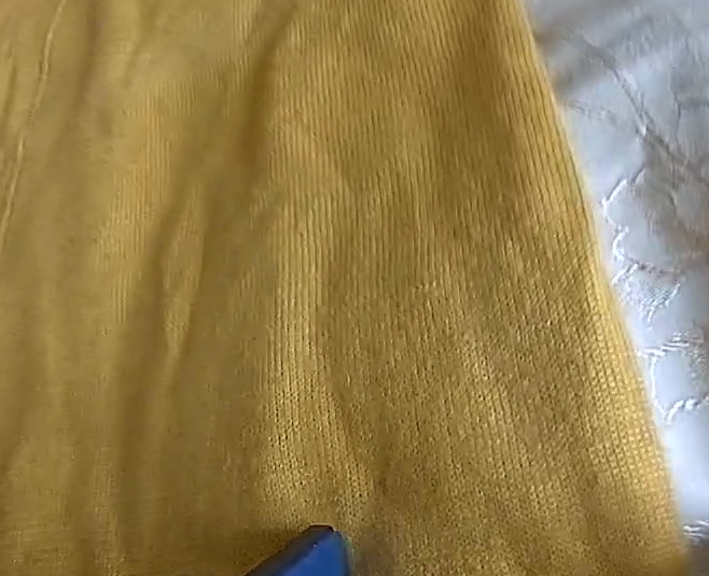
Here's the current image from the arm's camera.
Of point (x=139, y=479) and point (x=109, y=251), the shallower in depth is point (x=139, y=479).
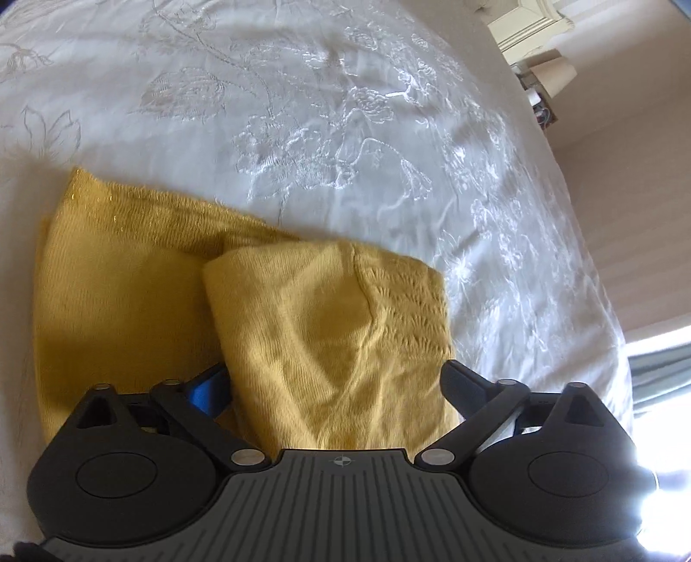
Of point (x=389, y=204) and point (x=584, y=410), the shallower in depth is point (x=584, y=410).
